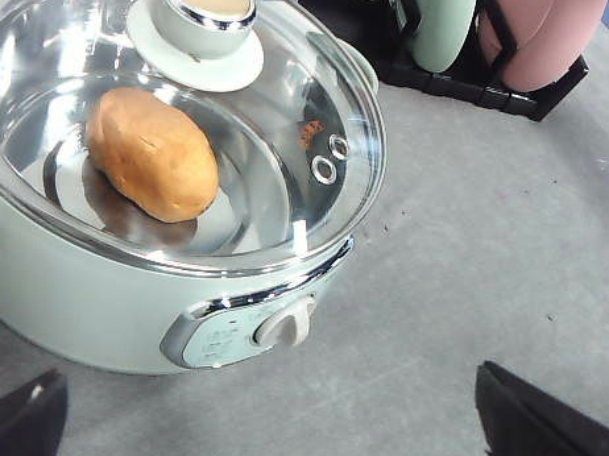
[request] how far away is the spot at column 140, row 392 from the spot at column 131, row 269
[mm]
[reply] 140
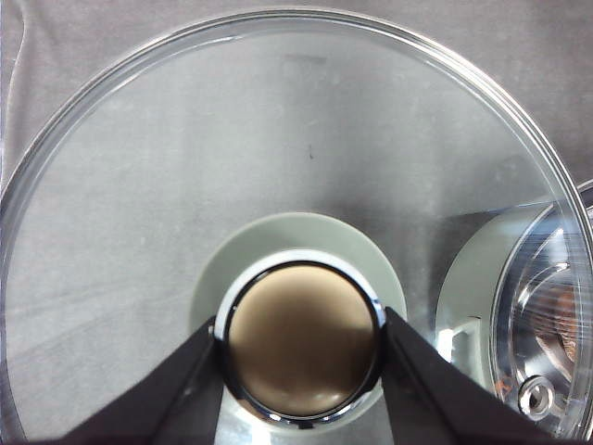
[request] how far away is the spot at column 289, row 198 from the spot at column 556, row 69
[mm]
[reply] 312
